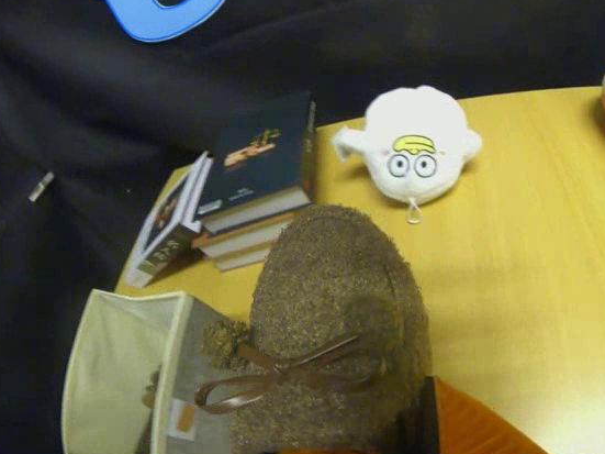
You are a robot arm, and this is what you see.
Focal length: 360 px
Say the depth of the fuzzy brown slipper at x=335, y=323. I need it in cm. 13.5 cm
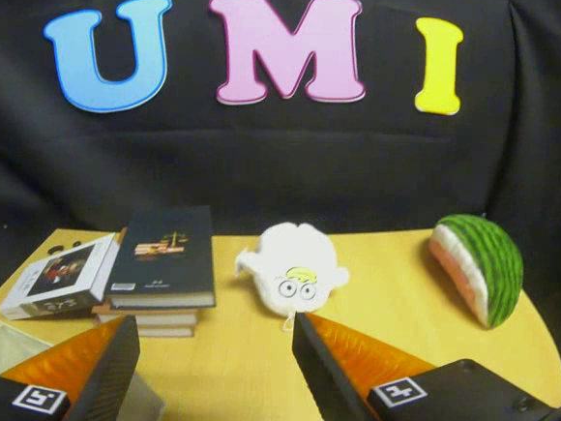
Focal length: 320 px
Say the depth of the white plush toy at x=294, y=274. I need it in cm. 51.0 cm
